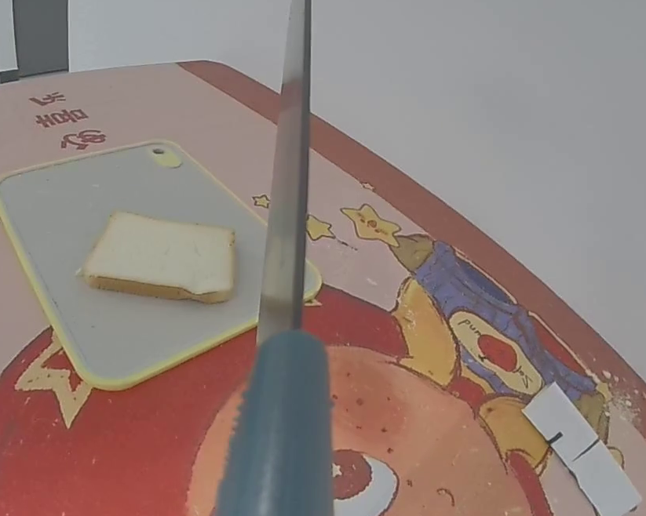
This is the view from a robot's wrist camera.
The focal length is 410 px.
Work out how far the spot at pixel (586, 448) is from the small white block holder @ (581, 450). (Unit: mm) 5 millimetres
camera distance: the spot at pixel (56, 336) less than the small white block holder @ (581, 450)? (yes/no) Yes
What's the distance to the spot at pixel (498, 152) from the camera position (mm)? 475 millimetres
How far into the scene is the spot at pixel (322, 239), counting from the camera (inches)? 15.1 inches
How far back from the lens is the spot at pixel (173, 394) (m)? 0.217 metres
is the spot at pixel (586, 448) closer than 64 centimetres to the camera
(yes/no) Yes
